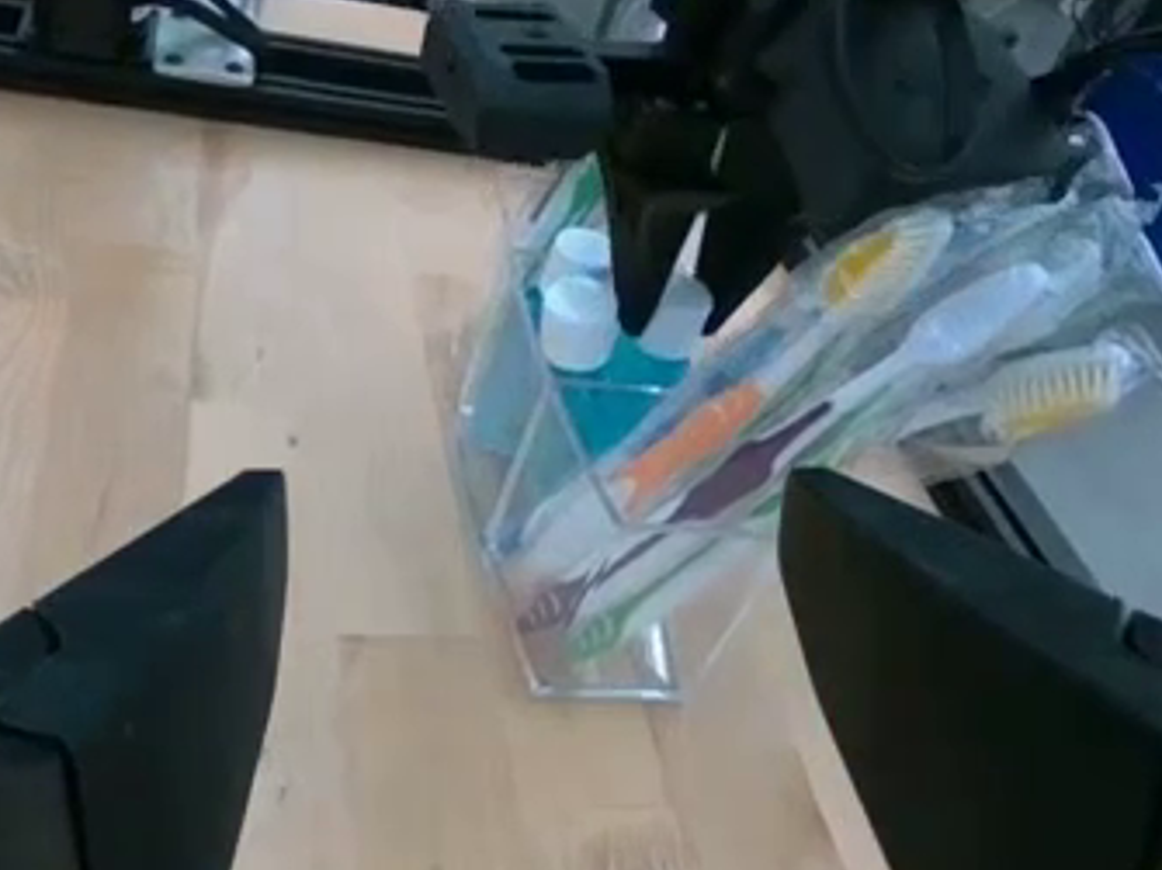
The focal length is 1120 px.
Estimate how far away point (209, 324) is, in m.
0.440
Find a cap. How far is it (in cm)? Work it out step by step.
Position in the image: (577, 299)
Edges: (581, 279), (581, 372)
Span in pixels = 372 − 279 = 93 px
Real span ≈ 3.0 cm
Depth = focal length × real span / span in pixels = 1120 × 3.0 / 93 = 36.1 cm
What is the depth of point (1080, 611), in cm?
7.4
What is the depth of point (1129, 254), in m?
0.246
